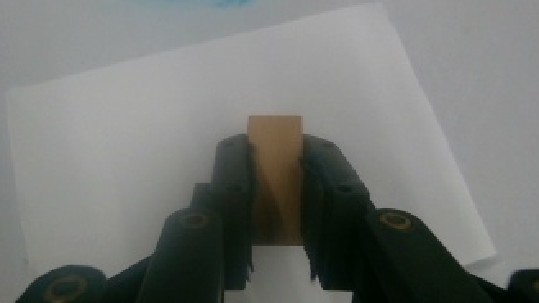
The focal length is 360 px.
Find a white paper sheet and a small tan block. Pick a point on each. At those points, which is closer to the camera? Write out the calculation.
White paper sheet: at (112, 148), depth: about 12.1 cm
Small tan block: at (276, 176), depth: about 9.9 cm
Comparison: 9.9 < 12.1
Closer: small tan block
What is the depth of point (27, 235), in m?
0.11
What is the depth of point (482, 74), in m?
0.14
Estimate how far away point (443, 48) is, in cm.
14.2
